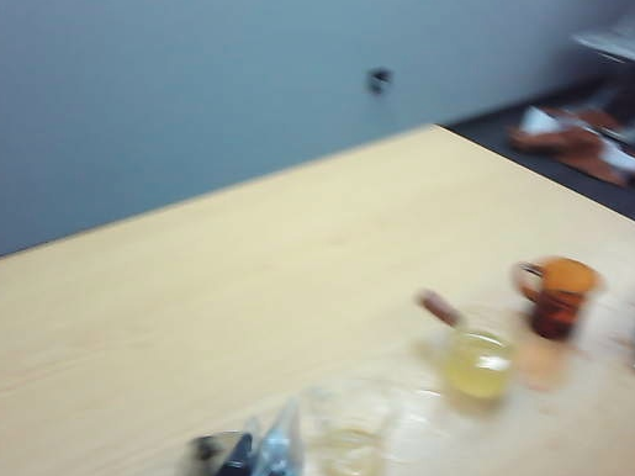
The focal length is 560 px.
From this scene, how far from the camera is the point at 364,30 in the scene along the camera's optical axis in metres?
2.027

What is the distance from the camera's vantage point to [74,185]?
5.427ft

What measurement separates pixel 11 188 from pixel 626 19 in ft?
9.471

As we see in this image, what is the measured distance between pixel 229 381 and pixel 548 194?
0.513m

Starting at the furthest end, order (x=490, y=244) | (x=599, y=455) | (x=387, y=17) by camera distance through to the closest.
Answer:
(x=387, y=17) → (x=490, y=244) → (x=599, y=455)

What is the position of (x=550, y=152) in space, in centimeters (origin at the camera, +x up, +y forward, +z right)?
(40.0, 262.8, 108.7)

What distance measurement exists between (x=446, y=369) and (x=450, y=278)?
138 millimetres

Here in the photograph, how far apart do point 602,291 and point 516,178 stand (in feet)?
0.821

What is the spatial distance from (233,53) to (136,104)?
34.5 cm

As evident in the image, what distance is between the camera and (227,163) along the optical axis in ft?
6.310

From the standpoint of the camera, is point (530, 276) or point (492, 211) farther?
point (492, 211)

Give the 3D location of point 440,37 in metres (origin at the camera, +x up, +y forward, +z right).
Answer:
(0.808, 2.261, 0.497)

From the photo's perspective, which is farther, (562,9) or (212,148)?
(562,9)

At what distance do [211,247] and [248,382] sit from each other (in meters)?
0.218

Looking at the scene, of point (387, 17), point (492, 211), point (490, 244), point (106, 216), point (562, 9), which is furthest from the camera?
point (562, 9)

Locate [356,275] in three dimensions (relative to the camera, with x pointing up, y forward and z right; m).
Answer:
(-0.042, 0.630, 0.044)

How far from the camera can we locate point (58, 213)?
1.672 metres

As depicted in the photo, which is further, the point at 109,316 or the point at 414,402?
the point at 109,316

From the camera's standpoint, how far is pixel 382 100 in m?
2.268

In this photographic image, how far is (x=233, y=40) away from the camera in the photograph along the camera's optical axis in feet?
5.667

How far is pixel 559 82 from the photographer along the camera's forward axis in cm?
288.3

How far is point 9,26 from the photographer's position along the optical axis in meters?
1.360

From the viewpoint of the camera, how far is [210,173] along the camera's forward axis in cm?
189.9
